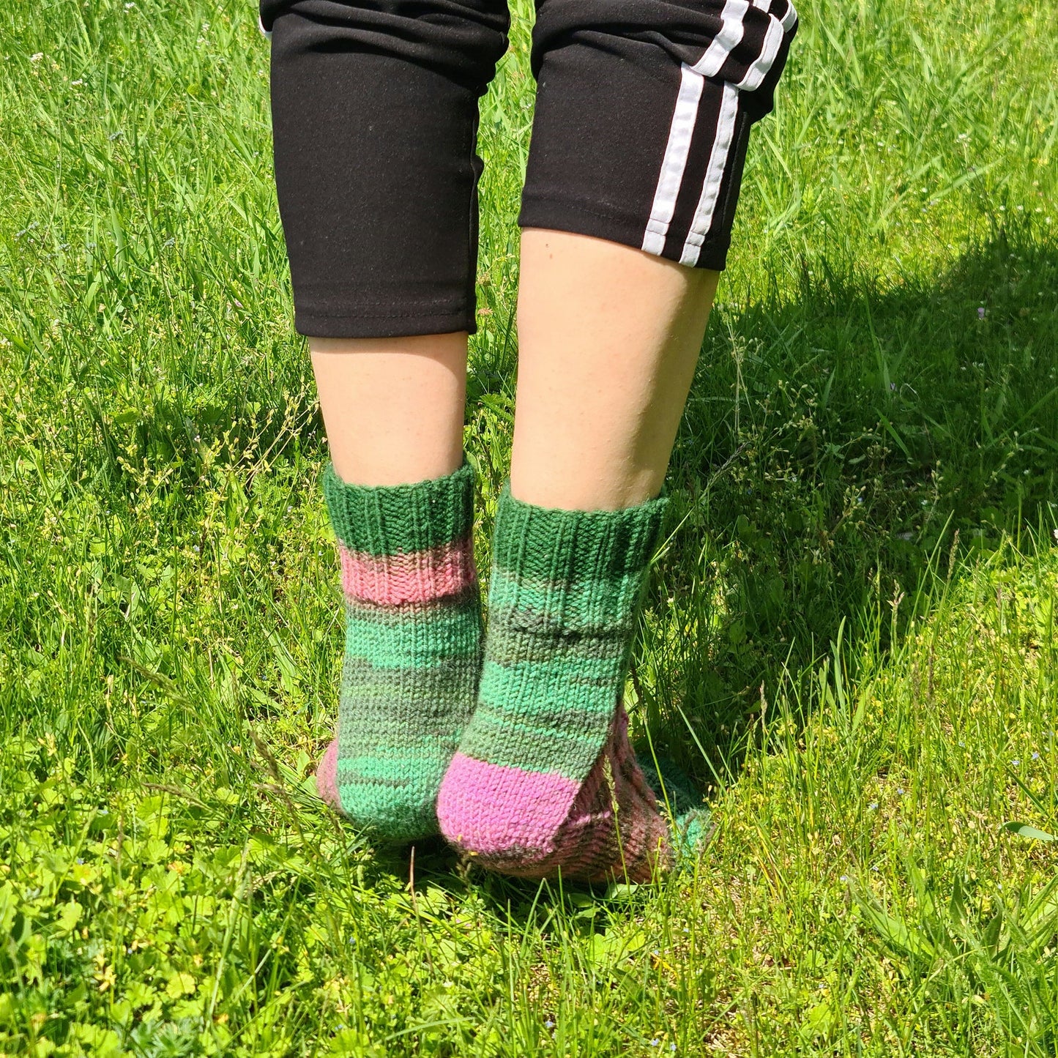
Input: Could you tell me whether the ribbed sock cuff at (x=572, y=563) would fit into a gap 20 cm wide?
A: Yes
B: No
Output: A: Yes
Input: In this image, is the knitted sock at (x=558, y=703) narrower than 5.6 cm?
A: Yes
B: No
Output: B: No
